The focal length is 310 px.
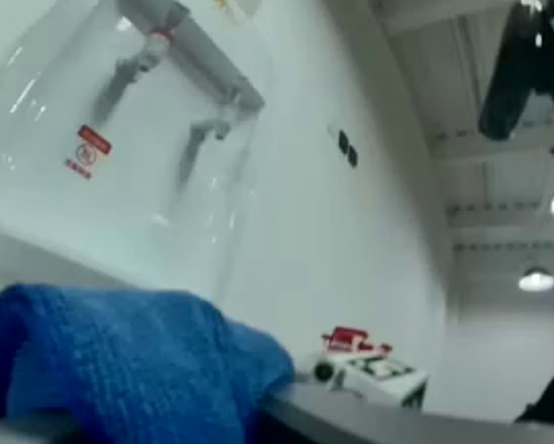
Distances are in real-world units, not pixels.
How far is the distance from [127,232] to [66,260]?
102 millimetres

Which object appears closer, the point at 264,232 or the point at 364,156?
the point at 264,232

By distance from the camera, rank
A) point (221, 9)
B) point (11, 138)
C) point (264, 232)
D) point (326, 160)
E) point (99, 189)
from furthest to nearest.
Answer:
1. point (326, 160)
2. point (264, 232)
3. point (221, 9)
4. point (99, 189)
5. point (11, 138)

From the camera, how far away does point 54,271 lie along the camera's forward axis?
16.4 cm

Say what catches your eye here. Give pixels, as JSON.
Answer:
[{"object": "cloth", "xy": [140, 410]}]

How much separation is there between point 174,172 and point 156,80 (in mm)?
106

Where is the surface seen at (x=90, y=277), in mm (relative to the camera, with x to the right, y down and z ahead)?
(-124, 39, 180)

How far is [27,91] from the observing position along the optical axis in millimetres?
165

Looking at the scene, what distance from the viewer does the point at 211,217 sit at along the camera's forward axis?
1.193 feet

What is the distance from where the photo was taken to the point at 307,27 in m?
1.311

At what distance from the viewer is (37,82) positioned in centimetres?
17.5

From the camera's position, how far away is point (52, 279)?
165 mm

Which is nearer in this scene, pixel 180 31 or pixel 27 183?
pixel 27 183

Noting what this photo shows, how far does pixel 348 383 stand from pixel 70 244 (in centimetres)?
26.4

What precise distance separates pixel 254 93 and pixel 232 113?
0.085 metres

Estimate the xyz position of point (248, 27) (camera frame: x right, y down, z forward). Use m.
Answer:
(-0.028, -0.271, 0.392)

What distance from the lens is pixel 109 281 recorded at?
190 millimetres

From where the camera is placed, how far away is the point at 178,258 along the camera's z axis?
0.320 metres
